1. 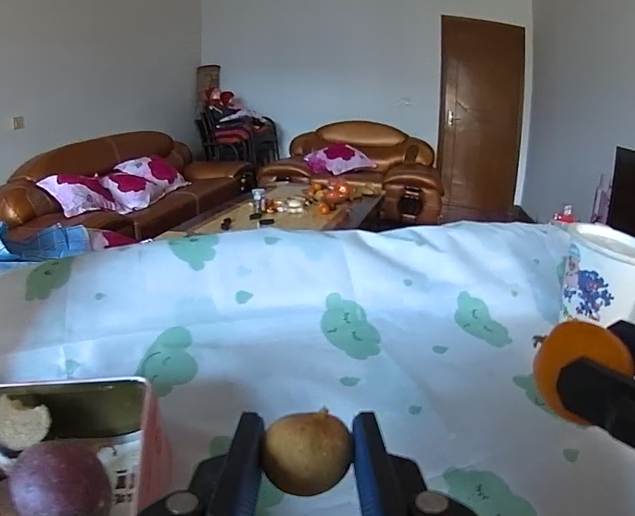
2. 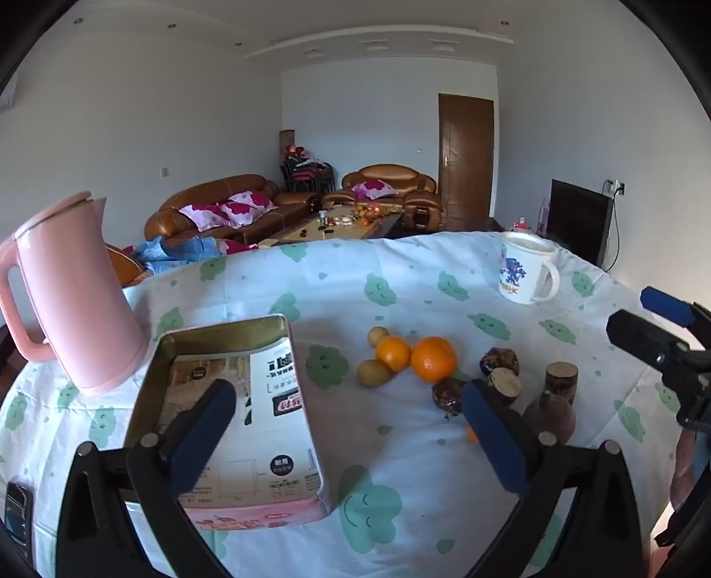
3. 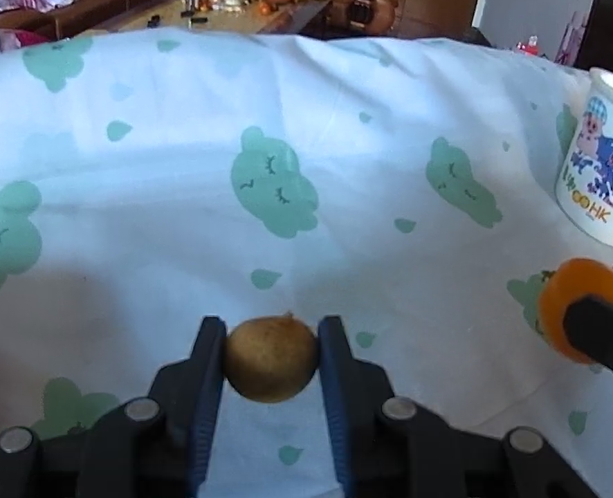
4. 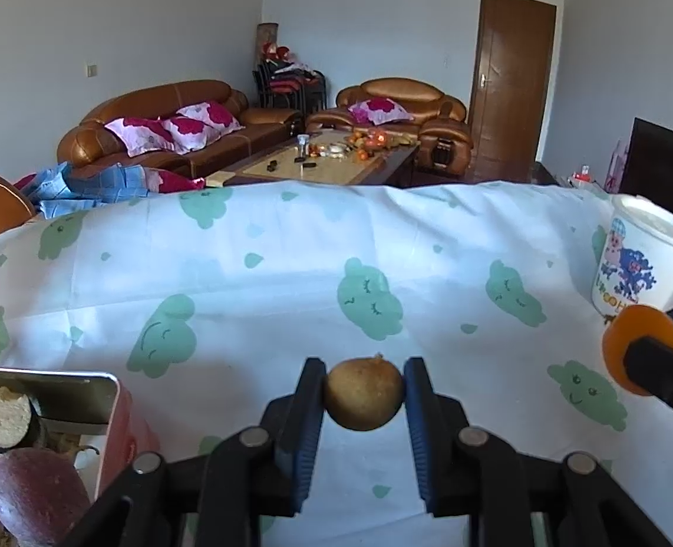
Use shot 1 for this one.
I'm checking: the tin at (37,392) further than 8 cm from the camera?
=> yes
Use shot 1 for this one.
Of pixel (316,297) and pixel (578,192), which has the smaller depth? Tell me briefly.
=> pixel (316,297)
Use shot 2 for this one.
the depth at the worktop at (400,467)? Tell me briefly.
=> Looks like 17.7 cm.
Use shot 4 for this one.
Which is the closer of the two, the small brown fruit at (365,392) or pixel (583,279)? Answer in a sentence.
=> The small brown fruit at (365,392) is nearer the lens.
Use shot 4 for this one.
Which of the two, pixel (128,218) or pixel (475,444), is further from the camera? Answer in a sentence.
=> Pixel (128,218) is further.
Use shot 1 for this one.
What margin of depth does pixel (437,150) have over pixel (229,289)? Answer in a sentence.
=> I'd say 376.6 cm.
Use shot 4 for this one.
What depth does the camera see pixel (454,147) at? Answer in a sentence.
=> Pixel (454,147) sits about 290.1 cm away.
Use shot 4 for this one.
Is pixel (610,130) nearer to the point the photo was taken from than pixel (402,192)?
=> no
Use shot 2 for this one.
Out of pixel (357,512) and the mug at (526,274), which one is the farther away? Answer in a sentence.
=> The mug at (526,274) is farther.
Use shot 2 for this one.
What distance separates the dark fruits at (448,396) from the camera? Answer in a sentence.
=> The depth is 20.8 cm.
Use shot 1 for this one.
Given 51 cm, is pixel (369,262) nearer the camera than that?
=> yes
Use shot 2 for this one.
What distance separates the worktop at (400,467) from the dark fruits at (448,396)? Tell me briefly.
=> About 7.2 cm, straight-line.
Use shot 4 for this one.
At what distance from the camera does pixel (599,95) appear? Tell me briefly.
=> 206.7 cm, roughly.
